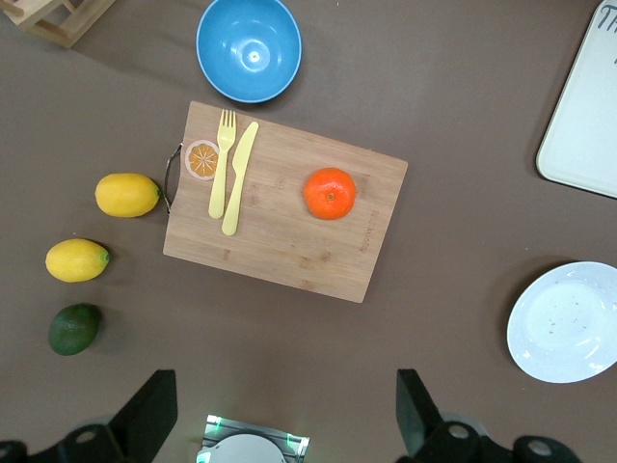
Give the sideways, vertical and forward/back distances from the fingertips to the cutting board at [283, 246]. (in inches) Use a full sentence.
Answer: The displacement from the fingertips to the cutting board at [283, 246] in the end-effector frame is 1.3 in to the left, 0.3 in up and 16.8 in forward.
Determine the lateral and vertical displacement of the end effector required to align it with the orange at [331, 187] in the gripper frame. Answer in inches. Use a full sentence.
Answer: To line the gripper up with the orange at [331, 187] in its own frame, it should move 1.4 in to the right and 3.8 in up.
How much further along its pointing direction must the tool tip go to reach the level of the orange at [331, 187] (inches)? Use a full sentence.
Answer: For the fingertips to be even with the orange at [331, 187], the arm must advance 13.9 in.
